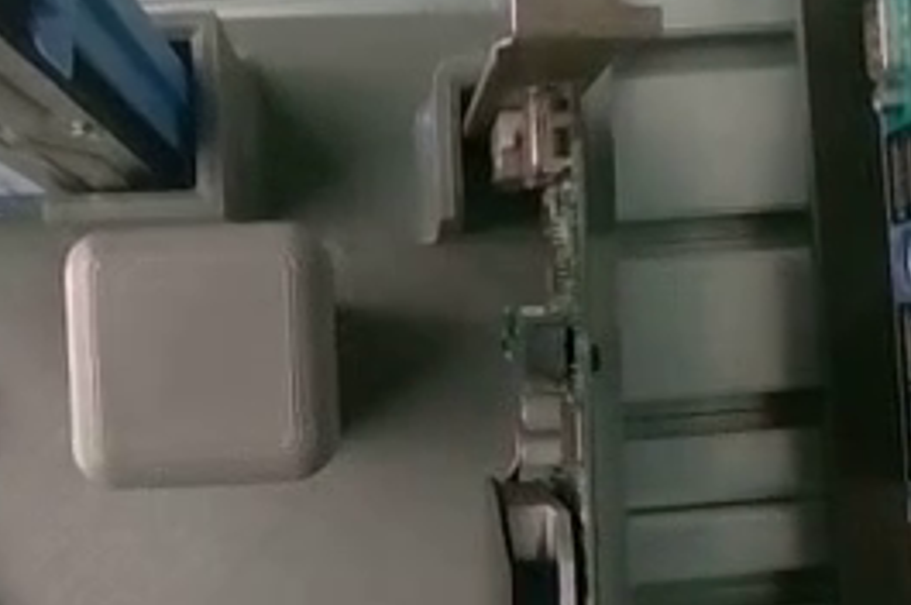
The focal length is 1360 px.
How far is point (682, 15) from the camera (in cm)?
29.6
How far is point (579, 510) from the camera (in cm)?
21.9
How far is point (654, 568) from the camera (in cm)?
29.9
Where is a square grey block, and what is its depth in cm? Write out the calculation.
Location: (201, 328)
Opposite edges: (69, 362), (334, 350)
Apparent size = √((334 - 69)² + (362 - 350)²) = 265 px
Real size ≈ 2.9 cm
Distance from the camera = focal length · real size / apparent size = 1360 · 2.9 / 265 = 14.9 cm
